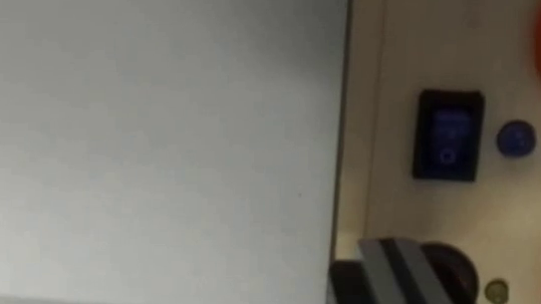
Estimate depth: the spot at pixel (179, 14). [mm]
203 mm.
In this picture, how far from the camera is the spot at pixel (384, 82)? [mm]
178 mm.
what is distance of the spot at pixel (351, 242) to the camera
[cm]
18.7 cm.
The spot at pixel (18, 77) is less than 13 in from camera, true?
Yes.
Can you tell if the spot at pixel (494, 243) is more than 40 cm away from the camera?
No.
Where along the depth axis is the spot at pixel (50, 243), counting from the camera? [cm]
22.0 cm.
